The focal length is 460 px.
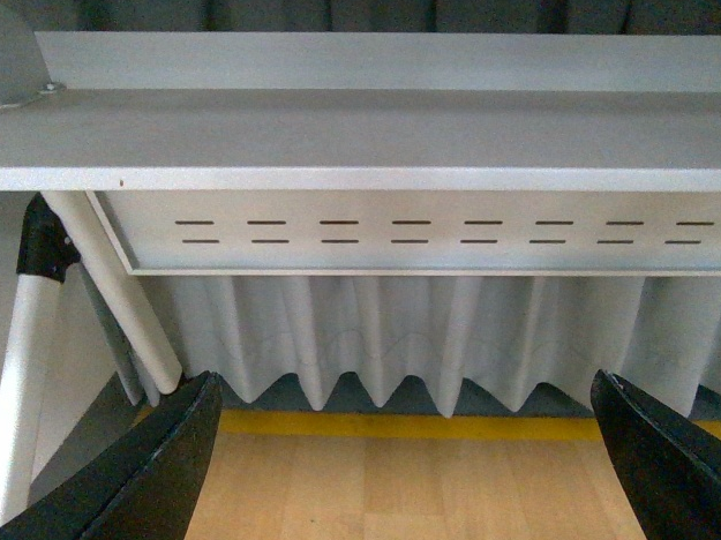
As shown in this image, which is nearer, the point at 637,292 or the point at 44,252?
the point at 44,252

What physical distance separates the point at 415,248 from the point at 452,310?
138mm

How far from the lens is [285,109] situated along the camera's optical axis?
1.565 ft

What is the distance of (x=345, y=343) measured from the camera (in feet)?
2.489

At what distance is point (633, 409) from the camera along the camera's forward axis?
8.4 centimetres

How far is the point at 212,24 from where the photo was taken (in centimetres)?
51.7

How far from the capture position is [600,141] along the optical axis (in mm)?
424

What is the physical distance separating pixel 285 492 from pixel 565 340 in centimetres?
50.5

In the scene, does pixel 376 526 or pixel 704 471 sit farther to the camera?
pixel 376 526

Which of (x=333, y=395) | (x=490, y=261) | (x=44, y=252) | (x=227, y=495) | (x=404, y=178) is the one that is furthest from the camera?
(x=333, y=395)

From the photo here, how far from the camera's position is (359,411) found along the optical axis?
0.824m

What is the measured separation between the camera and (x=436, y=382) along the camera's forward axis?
2.521ft

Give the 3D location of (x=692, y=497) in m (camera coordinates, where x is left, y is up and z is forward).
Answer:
(-0.053, -0.036, 0.072)

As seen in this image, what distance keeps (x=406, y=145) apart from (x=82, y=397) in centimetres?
58.0

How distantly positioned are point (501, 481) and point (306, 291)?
42.5 cm

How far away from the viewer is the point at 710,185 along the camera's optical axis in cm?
38.2

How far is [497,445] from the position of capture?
76.6 cm

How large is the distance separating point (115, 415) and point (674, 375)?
0.883 metres

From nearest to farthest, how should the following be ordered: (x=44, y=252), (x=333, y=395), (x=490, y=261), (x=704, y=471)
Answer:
1. (x=704, y=471)
2. (x=44, y=252)
3. (x=490, y=261)
4. (x=333, y=395)

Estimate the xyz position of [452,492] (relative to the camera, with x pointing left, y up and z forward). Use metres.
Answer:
(-0.141, -0.340, 0.695)

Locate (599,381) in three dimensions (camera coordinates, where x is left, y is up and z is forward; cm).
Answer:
(-5.1, -2.4, 9.8)

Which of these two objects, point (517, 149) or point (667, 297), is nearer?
point (517, 149)

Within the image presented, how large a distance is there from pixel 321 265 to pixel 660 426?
20.98 inches
